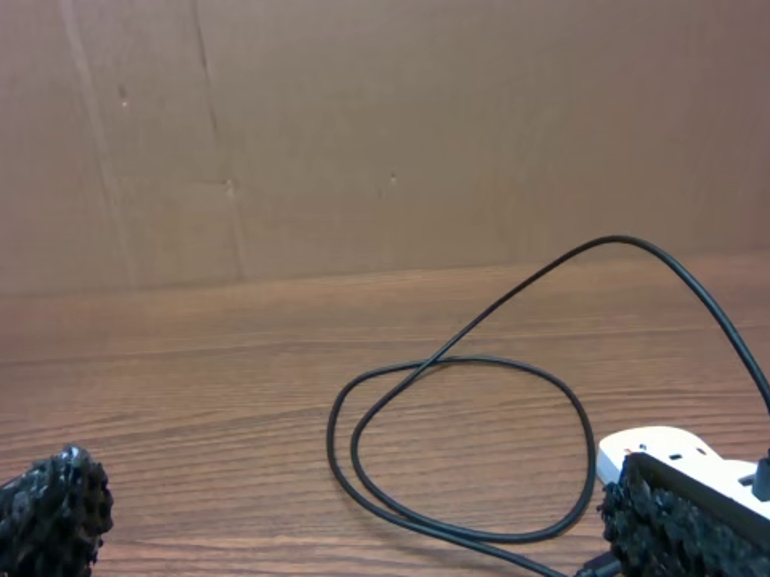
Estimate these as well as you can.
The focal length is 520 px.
Please say if the strip at 668,441 is on the left or right of the tool.
right
What forward distance along the gripper's pointing direction separates the fingertips from the strip at 668,441, in millimetres?
173 mm
